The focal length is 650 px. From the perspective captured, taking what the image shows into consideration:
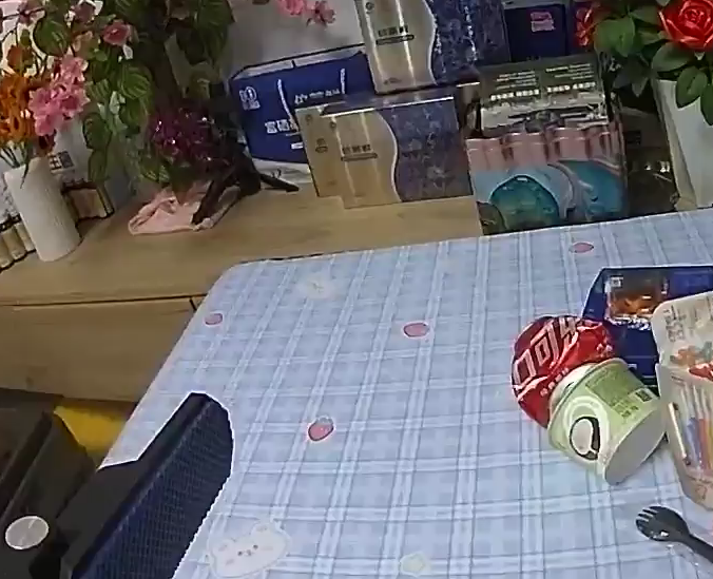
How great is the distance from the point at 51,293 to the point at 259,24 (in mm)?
624

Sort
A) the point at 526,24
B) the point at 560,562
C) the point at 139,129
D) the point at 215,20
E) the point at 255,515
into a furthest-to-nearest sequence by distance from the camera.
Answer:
the point at 139,129, the point at 215,20, the point at 526,24, the point at 255,515, the point at 560,562

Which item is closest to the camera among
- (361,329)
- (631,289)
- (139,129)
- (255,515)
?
(255,515)

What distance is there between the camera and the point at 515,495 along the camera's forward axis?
0.47m

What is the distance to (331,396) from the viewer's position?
24.53 inches

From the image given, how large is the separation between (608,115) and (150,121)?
2.597 ft

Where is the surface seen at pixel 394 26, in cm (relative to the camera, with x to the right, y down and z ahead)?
(4.8, -38.1, 89.4)

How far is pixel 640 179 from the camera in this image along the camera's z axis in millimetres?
874

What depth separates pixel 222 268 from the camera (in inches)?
39.17

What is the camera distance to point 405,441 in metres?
0.55

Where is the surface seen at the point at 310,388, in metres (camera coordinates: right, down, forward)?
(-0.047, 0.098, 0.642)

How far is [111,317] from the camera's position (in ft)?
3.48

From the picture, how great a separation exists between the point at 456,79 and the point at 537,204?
0.26 m

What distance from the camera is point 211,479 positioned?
111mm

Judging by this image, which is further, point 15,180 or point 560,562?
point 15,180

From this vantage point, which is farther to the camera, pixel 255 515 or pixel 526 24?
pixel 526 24

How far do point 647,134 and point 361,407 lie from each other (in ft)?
2.18

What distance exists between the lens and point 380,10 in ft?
2.90

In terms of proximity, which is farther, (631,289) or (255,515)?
(631,289)

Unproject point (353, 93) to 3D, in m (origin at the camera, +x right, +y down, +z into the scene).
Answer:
(-0.010, -0.313, 1.015)

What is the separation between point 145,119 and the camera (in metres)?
1.12

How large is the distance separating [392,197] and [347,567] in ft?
2.18

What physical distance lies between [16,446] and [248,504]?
0.70 metres
